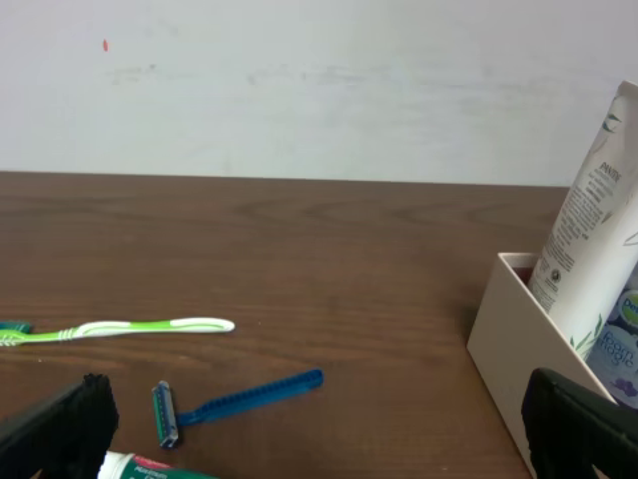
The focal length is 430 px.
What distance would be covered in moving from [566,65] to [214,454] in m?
0.61

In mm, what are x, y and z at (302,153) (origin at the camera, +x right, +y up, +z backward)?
(-24, 120, -605)

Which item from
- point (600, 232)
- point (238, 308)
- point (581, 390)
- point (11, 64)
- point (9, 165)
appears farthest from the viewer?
point (9, 165)

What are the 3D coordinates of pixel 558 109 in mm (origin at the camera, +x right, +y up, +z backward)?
(333, 180, -603)

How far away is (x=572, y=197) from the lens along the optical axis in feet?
0.85

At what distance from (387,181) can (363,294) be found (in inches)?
10.93

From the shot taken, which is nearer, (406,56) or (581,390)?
(581,390)

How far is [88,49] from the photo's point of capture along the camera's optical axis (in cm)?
51.4

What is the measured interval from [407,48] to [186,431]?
0.49 metres

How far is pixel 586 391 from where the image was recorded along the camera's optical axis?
7.4 centimetres

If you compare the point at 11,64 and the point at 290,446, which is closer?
the point at 290,446

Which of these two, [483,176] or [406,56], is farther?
[483,176]

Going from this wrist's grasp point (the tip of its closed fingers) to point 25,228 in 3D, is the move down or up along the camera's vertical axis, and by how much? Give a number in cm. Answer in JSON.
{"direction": "up", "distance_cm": 4.6}

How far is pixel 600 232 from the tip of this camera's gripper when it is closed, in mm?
205

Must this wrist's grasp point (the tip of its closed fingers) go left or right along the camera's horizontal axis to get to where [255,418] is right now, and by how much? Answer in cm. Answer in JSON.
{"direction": "left", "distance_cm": 3.9}

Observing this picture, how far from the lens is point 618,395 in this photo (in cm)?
28.2

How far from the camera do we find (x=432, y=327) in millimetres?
373

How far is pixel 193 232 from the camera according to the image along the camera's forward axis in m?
0.48

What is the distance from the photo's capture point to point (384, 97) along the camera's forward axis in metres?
0.57

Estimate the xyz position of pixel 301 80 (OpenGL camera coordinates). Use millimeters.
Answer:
(-23, 204, -554)

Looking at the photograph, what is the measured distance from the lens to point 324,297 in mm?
398

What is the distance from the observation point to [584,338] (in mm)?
249

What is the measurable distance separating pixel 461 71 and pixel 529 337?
16.24 inches

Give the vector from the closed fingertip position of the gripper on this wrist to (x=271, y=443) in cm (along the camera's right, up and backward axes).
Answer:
(-2.7, -9.4, -17.3)

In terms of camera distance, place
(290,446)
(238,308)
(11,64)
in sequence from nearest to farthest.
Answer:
(290,446)
(238,308)
(11,64)

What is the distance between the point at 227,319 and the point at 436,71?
0.42 meters

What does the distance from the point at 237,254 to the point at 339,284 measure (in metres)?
0.11
